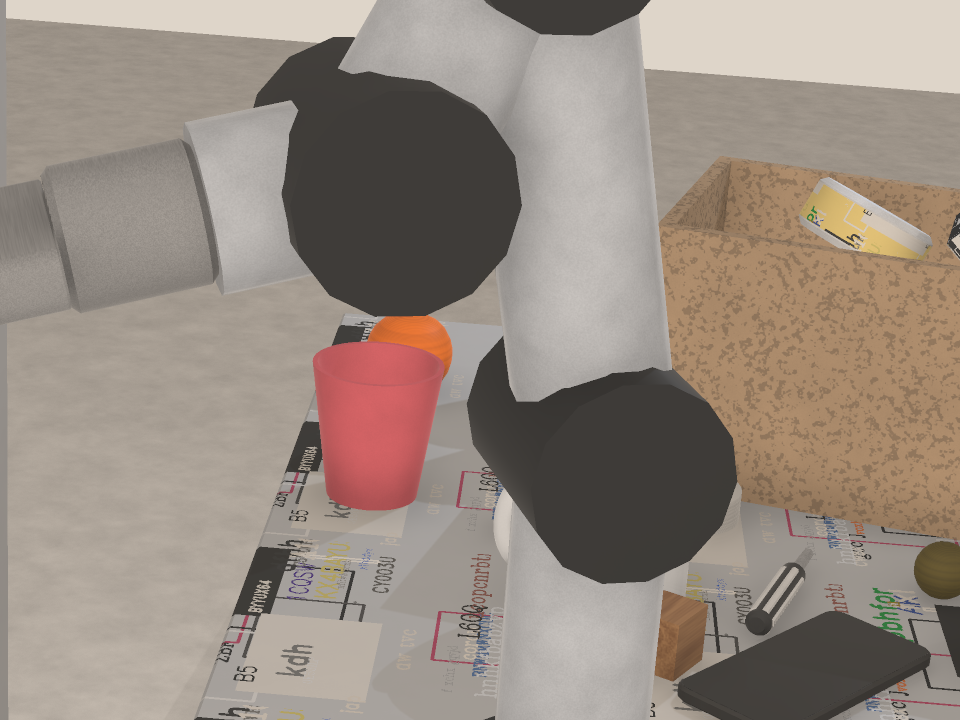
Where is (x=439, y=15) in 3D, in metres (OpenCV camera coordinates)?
(-0.015, -0.129, 0.821)

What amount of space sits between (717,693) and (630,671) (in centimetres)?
19.1

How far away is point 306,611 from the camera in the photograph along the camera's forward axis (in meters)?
1.195

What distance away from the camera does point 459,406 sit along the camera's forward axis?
1.509m

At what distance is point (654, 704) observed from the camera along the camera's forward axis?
112.2 centimetres

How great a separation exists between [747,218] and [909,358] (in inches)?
9.26

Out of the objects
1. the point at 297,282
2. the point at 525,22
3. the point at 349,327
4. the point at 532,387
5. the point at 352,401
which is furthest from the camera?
the point at 297,282

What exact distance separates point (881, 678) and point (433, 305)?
431 mm

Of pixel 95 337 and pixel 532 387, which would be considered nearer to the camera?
pixel 532 387

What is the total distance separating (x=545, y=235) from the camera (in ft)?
2.839

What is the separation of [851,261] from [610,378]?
1.544ft

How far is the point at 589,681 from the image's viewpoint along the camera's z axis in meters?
0.934

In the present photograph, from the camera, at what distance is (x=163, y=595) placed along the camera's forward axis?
8.903 feet

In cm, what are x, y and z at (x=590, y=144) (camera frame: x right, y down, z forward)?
(4.3, -8.3, 85.0)

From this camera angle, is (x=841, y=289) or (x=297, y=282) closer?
(x=841, y=289)

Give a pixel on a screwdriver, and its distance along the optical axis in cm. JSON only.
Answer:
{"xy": [777, 595], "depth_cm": 121.9}

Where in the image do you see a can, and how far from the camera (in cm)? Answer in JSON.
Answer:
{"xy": [860, 223], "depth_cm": 139.8}

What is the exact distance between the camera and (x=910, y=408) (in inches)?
52.49

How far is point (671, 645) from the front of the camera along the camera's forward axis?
3.746ft
